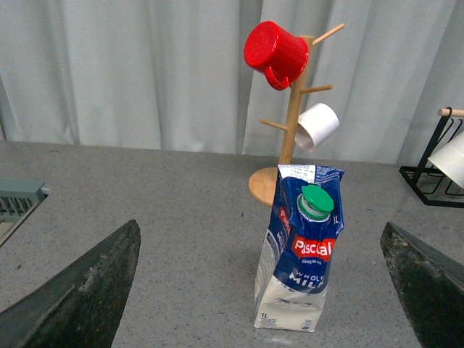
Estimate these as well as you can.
Starting a slow downward pan at the top of the picture, which would a viewer see before the other: the red mug or the cup?
the red mug
Cropping slivers off the image's lower edge, which object is lost sooner, the cup or the red mug?
the cup
For a narrow frame that holds only half the photo, left or right, which half should go in so the cup is excluded?
left
